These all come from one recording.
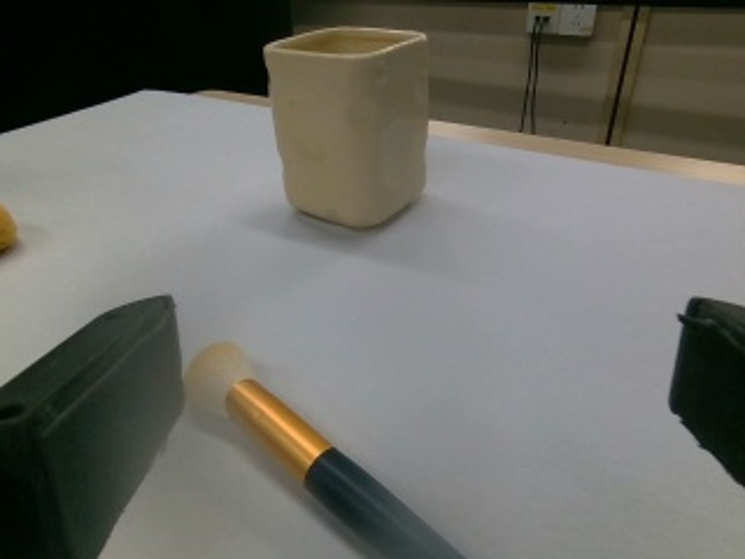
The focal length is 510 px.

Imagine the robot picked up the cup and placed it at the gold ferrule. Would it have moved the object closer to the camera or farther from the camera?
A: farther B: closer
B: closer
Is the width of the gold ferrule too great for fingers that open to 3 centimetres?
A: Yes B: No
B: No
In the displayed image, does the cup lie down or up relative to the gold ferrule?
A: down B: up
B: up
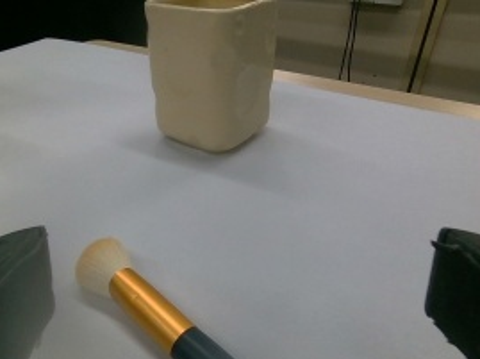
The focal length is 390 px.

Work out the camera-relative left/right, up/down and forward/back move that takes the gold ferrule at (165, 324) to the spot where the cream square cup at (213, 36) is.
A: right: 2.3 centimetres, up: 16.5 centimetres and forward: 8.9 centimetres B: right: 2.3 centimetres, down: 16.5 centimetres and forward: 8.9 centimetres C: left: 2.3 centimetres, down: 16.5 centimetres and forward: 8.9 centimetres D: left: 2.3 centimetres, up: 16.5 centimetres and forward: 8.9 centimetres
A: right: 2.3 centimetres, up: 16.5 centimetres and forward: 8.9 centimetres
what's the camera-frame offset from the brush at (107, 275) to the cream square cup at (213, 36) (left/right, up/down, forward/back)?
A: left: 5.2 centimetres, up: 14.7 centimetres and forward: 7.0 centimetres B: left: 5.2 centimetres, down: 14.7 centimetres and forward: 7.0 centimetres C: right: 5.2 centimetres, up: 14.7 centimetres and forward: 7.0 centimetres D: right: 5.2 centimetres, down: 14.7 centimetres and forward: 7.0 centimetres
C: right: 5.2 centimetres, up: 14.7 centimetres and forward: 7.0 centimetres
